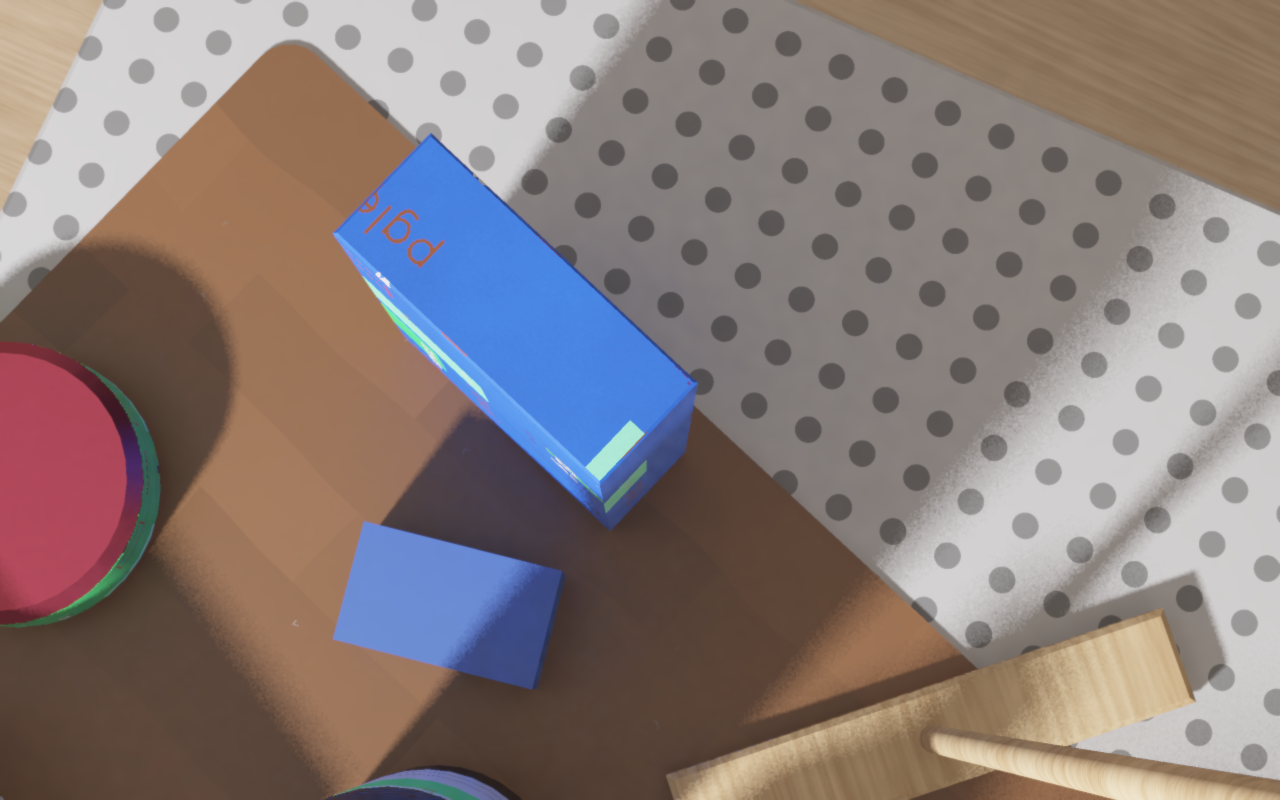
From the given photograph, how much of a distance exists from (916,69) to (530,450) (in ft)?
0.582

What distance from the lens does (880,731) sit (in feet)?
2.396

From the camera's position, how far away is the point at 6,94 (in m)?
1.640

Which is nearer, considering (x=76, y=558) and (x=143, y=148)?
(x=76, y=558)

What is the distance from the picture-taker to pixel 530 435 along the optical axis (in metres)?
0.639

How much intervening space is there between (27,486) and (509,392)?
0.208 meters

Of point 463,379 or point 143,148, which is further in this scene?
point 143,148

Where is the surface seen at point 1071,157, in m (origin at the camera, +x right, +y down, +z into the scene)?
(0.137, -0.077, 0.764)

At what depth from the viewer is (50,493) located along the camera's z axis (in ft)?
2.348

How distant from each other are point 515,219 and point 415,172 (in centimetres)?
2.7

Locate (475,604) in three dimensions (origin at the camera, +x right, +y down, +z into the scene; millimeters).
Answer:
(-49, 60, 712)

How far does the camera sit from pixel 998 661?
2.448 feet

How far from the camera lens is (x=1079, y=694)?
0.731m

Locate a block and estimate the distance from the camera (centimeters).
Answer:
[450,605], 71.2 centimeters

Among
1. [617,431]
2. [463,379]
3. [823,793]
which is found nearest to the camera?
[617,431]

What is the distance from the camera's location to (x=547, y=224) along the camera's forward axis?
762 millimetres

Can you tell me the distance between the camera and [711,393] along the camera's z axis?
756 millimetres

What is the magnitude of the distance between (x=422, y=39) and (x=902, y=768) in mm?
274
